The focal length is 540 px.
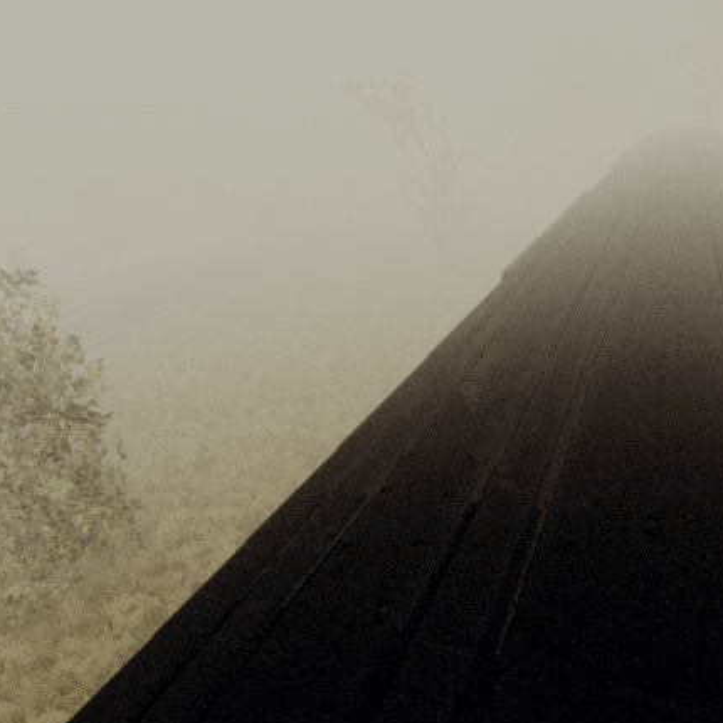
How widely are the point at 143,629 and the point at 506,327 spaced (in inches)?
323

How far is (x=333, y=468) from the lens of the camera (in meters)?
3.09

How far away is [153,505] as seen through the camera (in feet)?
38.2

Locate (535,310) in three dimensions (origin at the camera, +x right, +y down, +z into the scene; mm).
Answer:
(1574, -460, 4849)

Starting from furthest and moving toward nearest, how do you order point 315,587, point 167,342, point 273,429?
point 167,342, point 273,429, point 315,587

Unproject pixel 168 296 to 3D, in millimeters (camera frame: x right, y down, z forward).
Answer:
(-10420, -3480, 29383)

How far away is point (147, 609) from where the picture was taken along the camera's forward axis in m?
9.21

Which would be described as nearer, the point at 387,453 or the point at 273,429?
the point at 387,453

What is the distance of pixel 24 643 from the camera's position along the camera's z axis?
9039 mm

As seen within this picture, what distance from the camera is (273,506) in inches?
438

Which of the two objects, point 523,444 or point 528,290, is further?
point 528,290

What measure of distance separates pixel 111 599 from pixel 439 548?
9.87m

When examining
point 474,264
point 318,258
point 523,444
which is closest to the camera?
point 523,444

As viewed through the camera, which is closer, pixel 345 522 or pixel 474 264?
pixel 345 522

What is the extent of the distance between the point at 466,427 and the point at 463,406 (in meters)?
0.31

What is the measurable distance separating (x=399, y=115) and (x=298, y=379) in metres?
16.6

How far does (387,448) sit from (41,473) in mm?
6619

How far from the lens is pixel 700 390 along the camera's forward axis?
9.73 feet

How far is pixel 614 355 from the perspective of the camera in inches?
139

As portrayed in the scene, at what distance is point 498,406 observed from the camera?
3237 mm
